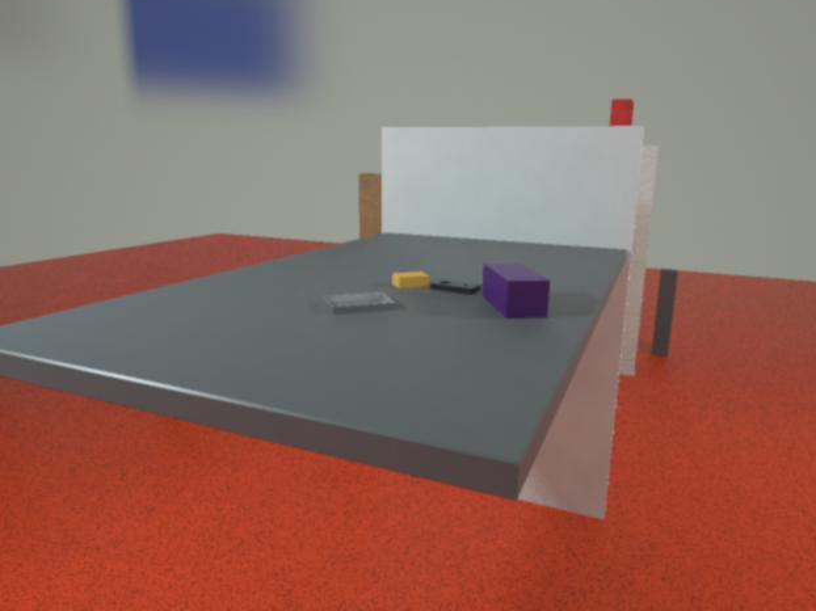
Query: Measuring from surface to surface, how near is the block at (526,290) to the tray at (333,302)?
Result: Approx. 133 mm.
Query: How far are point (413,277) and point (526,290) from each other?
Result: Approx. 220 mm.
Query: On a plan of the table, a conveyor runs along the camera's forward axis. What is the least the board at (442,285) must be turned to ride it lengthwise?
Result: Approx. 59°.
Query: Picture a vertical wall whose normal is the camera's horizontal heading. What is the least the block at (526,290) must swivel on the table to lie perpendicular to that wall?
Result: Approx. 7°.
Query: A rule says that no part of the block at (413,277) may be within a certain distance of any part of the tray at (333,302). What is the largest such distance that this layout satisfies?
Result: Approx. 74 mm.
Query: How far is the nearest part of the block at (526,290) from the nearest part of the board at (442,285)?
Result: Approx. 16 mm.
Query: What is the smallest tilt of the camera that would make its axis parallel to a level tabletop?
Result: Approx. 14°.
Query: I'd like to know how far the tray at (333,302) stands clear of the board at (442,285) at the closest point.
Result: Approx. 97 mm.
